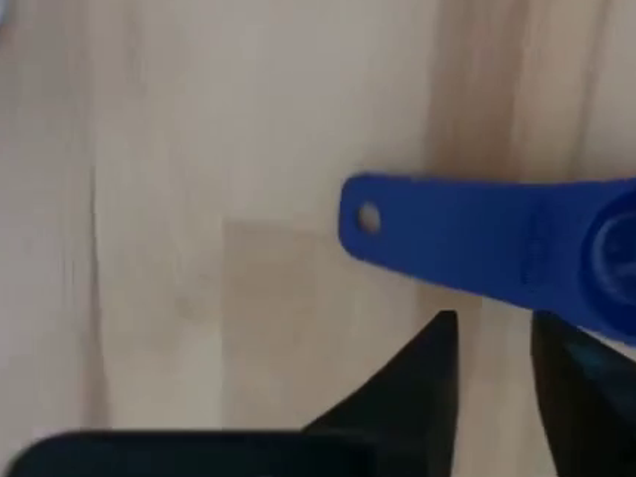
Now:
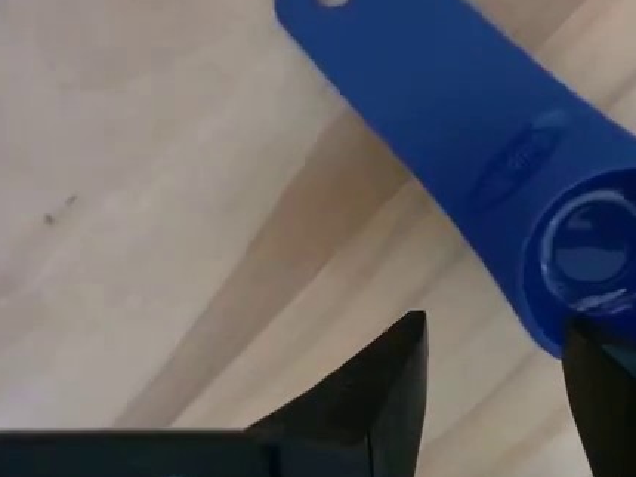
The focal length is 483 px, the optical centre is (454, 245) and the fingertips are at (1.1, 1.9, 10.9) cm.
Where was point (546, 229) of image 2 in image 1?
[593, 261]
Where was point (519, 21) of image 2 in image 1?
[480, 162]
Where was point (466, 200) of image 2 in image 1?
[523, 288]
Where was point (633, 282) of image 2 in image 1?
out of view
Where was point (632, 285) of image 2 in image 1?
out of view
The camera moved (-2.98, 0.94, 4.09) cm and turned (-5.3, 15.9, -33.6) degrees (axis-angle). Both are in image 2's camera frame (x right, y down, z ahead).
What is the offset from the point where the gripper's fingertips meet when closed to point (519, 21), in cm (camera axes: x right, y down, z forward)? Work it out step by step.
Same point in image 1: (480, 162)
Lens distortion: small
Corrected for the turn = (480, 162) rotated by (5.3, -15.9, 33.6) degrees = (408, 107)
Disparity in x = 408 - 519 = -111 px
Pixels from centre = 408 - 454 = -46 px
Depth = (focal length * move right - pixels from centre * move ahead) / disparity = (483 * (-2.98) - (-46) * 4.09) / (-111) = (-1439.34 - (-188.14)) / (-111) = -1251.2 / (-111) = 11.3 cm
Right of the camera = (x - centre x) * depth / focal length = (519 - 454) * 11.3 / 483 = 1.5 cm
Down from the camera = (y - centre y) * depth / focal length = (21 - 245) * 11.3 / 483 = -5.2 cm
Offset = (right, down, depth) - fingertips = (1.5, -5.2, 11.3) - (1.1, 1.9, 10.9) = (0.4, -7.1, 0.4) cm
Would the fingertips close on that exact spot? no
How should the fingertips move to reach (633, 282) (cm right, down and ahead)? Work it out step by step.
Same point in image 1: out of view, so can't triangulate
Depth by eye ~ 11.5 cm
Right of the camera = (x - centre x) * depth / focal length = (633 - 454) * 11.5 / 483 = 4.3 cm
Down from the camera = (y - centre y) * depth / focal length = (282 - 245) * 11.5 / 483 = 0.9 cm
Offset = (right, down, depth) - fingertips = (4.3, 0.9, 11.5) - (1.1, 1.9, 10.9) = (3.2, -1.0, 0.6) cm
Would the fingertips close on that exact spot? maybe
